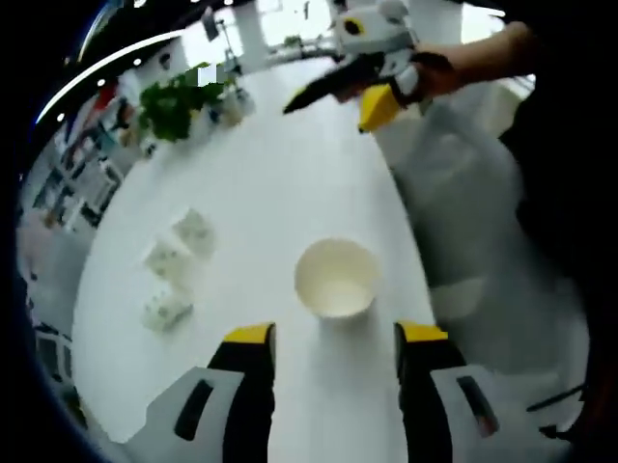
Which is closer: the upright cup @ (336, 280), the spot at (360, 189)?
The upright cup @ (336, 280).
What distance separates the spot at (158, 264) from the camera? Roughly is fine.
9 inches.
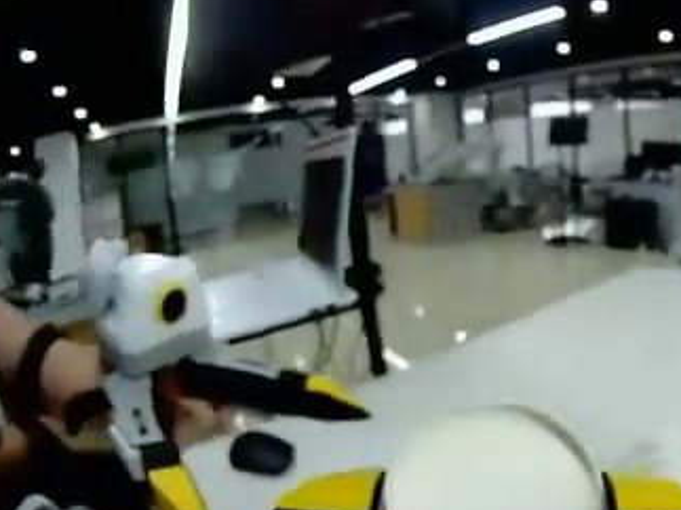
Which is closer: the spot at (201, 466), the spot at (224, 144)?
The spot at (201, 466).
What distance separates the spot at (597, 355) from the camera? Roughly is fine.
25 inches.
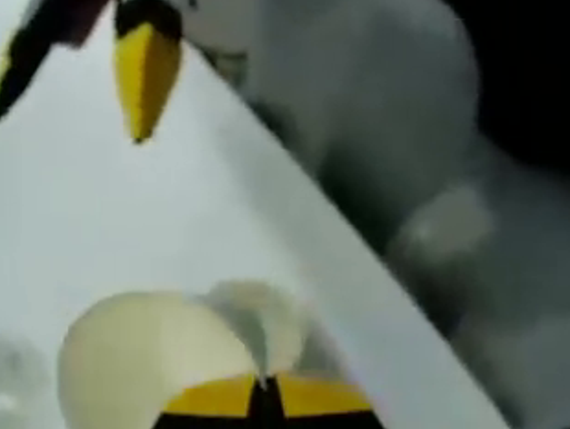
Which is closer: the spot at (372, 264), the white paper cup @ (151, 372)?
The white paper cup @ (151, 372).
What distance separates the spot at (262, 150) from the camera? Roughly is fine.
14 inches.
